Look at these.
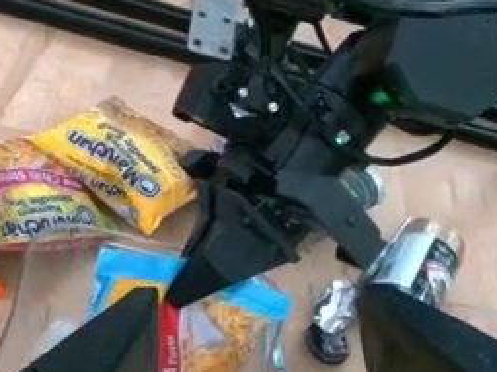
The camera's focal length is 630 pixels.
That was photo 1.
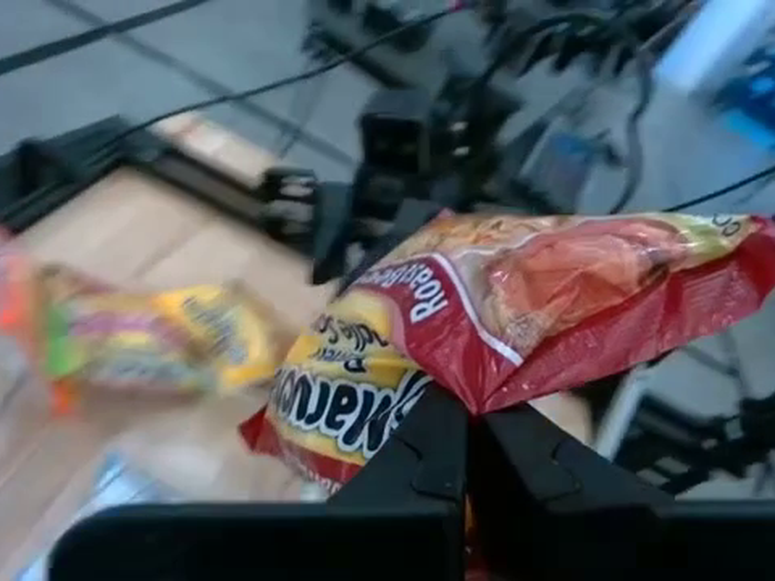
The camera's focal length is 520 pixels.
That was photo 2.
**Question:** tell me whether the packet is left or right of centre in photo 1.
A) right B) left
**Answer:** B

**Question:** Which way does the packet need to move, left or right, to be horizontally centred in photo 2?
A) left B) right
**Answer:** A

